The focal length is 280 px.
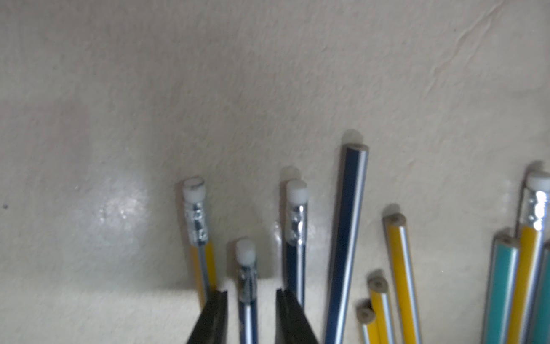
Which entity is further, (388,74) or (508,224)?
(508,224)

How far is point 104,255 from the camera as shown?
0.293 feet

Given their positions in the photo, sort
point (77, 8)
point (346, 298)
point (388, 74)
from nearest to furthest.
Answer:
point (77, 8) < point (388, 74) < point (346, 298)

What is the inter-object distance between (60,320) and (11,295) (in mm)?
17

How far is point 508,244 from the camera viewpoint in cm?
11.6

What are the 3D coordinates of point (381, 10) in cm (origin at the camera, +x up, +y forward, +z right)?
(4.3, 7.9, 3.0)

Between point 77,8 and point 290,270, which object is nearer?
point 77,8

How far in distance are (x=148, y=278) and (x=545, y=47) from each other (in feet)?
0.48

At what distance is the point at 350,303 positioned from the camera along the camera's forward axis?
0.12 metres

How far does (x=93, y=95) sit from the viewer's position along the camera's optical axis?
7.2cm

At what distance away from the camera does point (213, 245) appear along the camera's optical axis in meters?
0.10

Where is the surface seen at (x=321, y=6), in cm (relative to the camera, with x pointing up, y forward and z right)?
(4.3, 7.5, 1.2)

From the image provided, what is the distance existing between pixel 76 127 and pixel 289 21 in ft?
0.21

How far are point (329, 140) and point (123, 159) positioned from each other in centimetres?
6.2

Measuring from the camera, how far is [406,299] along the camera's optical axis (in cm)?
11.7

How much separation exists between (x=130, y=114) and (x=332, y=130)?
60mm

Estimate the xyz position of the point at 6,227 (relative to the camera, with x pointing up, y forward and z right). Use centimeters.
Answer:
(-1.5, 8.1, -8.0)

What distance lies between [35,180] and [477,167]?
14.1 cm

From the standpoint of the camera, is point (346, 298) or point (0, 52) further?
point (346, 298)

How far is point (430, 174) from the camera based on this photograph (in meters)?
0.10

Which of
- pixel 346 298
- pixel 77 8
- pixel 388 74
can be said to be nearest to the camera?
pixel 77 8

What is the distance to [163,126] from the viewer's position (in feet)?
0.26

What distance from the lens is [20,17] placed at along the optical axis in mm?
63
